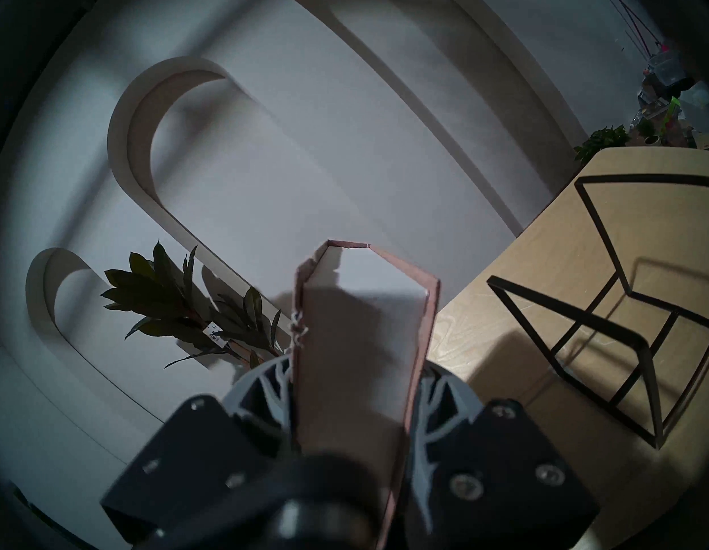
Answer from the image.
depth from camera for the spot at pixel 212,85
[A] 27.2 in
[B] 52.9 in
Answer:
B
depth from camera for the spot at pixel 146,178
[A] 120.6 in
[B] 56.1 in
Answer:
B
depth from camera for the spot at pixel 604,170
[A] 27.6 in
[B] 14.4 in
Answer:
B
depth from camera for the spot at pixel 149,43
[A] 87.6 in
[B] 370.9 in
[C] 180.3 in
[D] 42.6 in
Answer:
D
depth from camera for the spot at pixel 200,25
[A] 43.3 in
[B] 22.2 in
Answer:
A
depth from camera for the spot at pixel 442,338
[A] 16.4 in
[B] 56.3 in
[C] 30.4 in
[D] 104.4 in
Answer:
A
